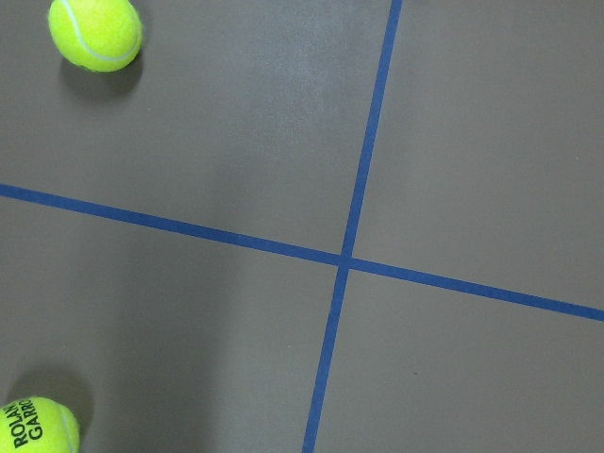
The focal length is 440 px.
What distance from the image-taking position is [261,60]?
15.50 inches

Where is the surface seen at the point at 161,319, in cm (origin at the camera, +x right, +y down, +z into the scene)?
(-11.7, 7.9, 36.8)

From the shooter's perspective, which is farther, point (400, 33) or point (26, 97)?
point (400, 33)

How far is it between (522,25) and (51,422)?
0.526 metres

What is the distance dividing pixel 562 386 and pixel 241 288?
0.304 meters

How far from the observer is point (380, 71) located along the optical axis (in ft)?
1.321

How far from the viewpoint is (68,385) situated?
1.171ft

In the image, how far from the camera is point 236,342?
1.222 feet

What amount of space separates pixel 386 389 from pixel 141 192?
27.2 centimetres

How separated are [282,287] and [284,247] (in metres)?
0.034

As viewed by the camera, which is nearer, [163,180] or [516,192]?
[163,180]

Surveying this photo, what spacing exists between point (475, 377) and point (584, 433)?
11.5 cm

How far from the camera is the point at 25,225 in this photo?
365 millimetres

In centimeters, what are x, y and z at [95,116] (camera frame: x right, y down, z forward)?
(-17.7, -9.5, 37.7)

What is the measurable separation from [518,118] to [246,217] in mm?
271

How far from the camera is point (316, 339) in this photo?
0.379 metres

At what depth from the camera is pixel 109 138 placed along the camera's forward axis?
37.7cm

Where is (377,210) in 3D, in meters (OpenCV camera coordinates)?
(0.069, -0.014, 0.392)

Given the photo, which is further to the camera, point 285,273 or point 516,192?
point 516,192

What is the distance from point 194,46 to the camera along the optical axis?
0.389 m

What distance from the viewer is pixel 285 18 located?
39.9cm
